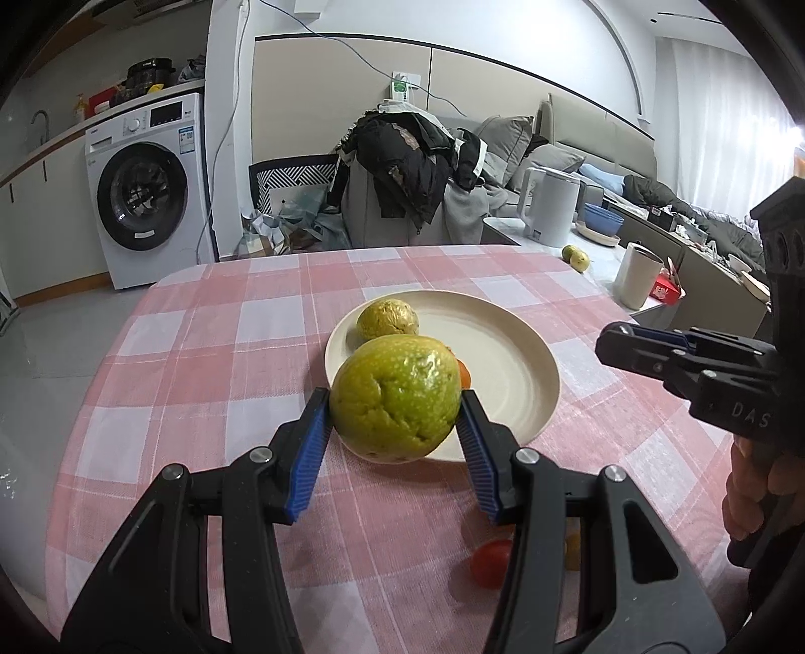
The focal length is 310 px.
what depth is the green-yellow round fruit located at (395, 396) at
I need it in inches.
From the viewpoint of this photo, the green-yellow round fruit located at (395, 396) is 3.9 inches away.
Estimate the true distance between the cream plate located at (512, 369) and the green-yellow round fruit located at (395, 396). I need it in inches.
Measured point to point, the cream plate located at (512, 369) and the green-yellow round fruit located at (395, 396) are 8.1 inches apart.
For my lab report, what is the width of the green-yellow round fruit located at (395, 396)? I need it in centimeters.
The real-world width of the green-yellow round fruit located at (395, 396) is close to 4.7 centimeters.
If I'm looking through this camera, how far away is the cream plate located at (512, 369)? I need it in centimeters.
The cream plate located at (512, 369) lies at roughly 27.2 centimeters from the camera.
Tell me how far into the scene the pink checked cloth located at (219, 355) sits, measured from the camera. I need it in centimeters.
From the viewpoint of this photo, the pink checked cloth located at (219, 355) is 26.2 centimeters away.
